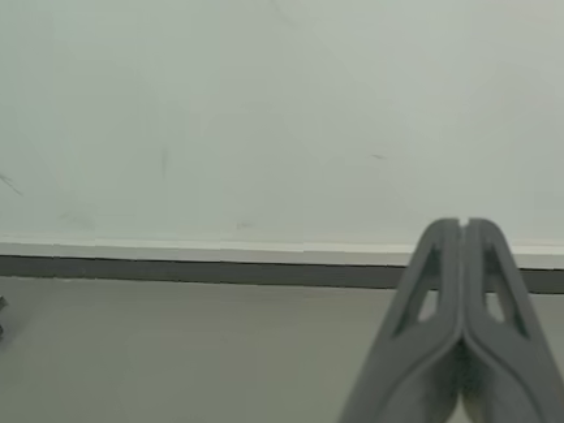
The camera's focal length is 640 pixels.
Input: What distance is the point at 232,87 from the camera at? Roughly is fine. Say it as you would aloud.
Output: Seventy-four centimetres
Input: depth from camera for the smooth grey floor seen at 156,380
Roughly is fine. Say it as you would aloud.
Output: Eighty-two centimetres
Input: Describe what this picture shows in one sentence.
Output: A grey gripper with closed fingers is in front of a plain, lightly scuffed white surface, with a dark strip and a smooth grey surface below it.
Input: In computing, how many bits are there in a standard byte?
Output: Eight bits
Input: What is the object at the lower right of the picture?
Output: It is a grey two-fingered gripper with its tips together.
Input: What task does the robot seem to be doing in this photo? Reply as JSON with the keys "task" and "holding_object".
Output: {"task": "unclear", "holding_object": false}
